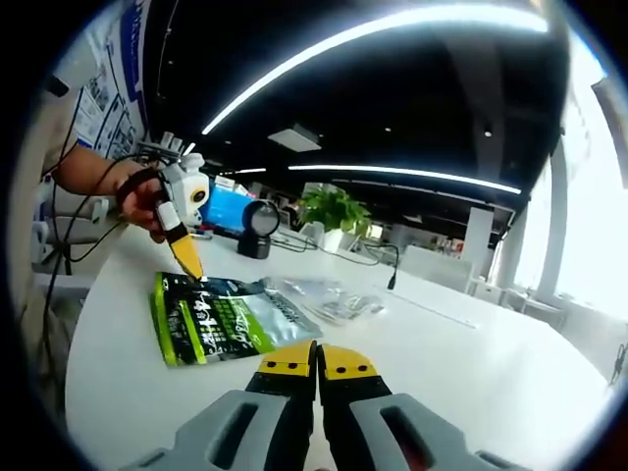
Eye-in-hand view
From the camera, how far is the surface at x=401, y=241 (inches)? 206.9
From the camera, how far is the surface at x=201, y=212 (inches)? 27.8
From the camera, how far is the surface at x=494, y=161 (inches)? 93.0
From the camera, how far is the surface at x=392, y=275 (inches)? 31.5
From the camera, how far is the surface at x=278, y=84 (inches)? 96.1
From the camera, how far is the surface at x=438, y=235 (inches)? 192.8
